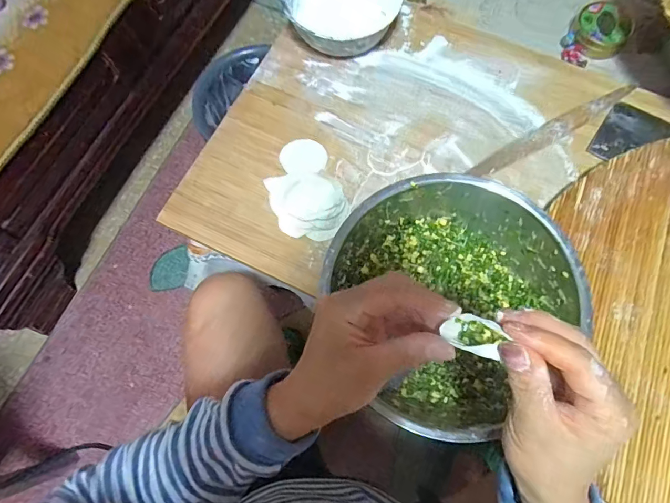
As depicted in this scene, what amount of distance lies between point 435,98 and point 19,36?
0.78 metres

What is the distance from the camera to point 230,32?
4.115 feet

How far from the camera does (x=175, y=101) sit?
3.683 ft

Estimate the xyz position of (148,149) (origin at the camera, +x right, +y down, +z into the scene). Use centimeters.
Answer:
(-49.9, -27.3, 111.6)

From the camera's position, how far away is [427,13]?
1.982 feet

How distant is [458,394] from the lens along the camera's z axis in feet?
1.31

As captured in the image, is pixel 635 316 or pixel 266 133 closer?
pixel 635 316

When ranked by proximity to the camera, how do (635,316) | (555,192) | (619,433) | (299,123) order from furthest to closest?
(299,123) → (555,192) → (635,316) → (619,433)

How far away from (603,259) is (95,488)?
530mm

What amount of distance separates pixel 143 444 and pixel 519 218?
15.48 inches

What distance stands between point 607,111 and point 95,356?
1.11 meters

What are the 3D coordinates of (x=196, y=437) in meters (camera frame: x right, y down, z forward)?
(-0.099, 0.133, 0.291)

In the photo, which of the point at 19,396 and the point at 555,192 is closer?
the point at 555,192

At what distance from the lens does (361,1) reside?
1.863 feet

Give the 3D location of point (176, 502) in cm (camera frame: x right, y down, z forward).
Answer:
(-11.2, 17.8, 28.7)

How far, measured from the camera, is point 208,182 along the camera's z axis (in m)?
0.51

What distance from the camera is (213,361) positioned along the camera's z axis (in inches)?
20.33

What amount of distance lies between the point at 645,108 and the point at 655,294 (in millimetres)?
260

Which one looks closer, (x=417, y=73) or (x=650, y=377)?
(x=650, y=377)

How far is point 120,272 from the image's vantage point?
3.341ft

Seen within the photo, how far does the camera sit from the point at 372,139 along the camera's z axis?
0.54 metres

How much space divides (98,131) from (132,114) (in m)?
0.10

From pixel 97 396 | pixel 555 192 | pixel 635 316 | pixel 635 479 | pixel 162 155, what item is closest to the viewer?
pixel 635 479
